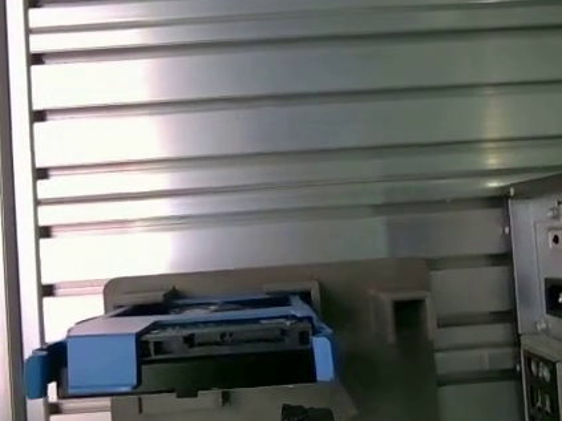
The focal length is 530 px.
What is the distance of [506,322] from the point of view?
0.361m

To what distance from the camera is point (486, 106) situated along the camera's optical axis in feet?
1.206

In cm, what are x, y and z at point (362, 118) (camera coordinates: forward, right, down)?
(36.4, 5.6, -6.3)

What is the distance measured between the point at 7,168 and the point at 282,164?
18.9 centimetres

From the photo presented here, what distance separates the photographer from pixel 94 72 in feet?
1.183

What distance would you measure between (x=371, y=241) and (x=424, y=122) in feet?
0.296

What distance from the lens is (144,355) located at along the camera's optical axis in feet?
0.657

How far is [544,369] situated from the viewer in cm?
32.1

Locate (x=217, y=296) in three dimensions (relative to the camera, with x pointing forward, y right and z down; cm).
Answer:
(34.6, -4.2, 5.7)

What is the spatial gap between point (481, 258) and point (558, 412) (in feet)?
0.351

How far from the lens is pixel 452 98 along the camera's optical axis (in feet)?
1.206

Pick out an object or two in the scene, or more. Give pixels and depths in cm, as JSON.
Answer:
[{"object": "hard drive", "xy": [185, 349], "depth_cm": 20.0}]

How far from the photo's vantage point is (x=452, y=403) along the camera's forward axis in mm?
355

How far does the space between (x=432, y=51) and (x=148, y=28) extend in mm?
198

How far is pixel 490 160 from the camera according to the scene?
0.366 m
